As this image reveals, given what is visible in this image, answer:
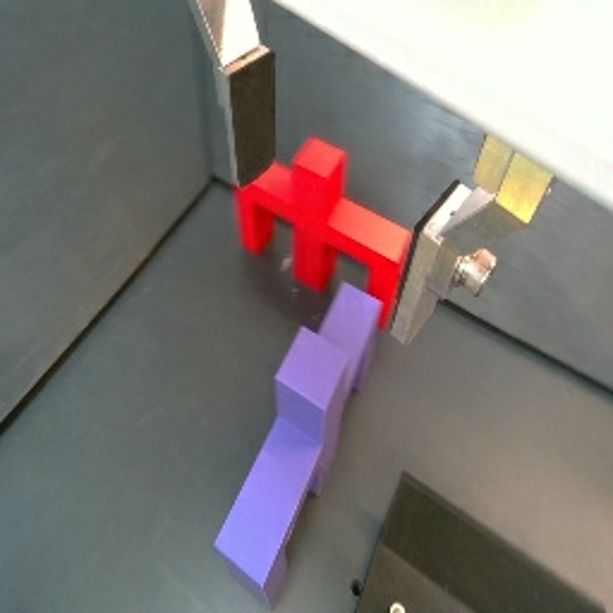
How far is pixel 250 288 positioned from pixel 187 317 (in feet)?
0.20

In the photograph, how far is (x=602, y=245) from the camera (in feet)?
0.97

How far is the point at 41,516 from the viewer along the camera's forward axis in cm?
26.0

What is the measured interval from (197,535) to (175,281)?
18.0 cm

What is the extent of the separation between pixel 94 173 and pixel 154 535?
241 millimetres

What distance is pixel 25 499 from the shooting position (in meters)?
0.27

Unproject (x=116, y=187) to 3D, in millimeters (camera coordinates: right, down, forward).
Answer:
(-173, -86, 351)

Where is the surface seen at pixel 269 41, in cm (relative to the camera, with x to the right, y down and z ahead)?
(-3.1, -20.9, 38.8)

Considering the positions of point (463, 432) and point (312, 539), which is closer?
point (312, 539)

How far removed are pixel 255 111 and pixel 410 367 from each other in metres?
0.24

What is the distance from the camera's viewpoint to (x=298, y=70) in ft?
1.25

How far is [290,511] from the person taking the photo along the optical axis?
0.20 meters

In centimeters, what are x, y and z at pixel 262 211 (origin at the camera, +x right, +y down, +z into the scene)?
(-3.6, -7.0, 36.0)

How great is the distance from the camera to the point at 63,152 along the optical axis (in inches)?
12.65

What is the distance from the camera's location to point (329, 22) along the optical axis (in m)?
0.08

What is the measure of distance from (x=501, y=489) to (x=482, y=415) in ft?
0.15

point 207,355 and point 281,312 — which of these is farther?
point 281,312

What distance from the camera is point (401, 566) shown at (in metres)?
0.24

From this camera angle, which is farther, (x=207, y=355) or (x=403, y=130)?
(x=403, y=130)

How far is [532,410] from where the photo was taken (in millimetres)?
301

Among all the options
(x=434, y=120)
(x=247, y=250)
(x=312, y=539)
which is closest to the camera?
(x=312, y=539)

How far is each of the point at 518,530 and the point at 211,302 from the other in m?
0.28

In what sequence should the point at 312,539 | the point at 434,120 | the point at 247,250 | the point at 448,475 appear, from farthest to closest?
the point at 247,250, the point at 434,120, the point at 448,475, the point at 312,539
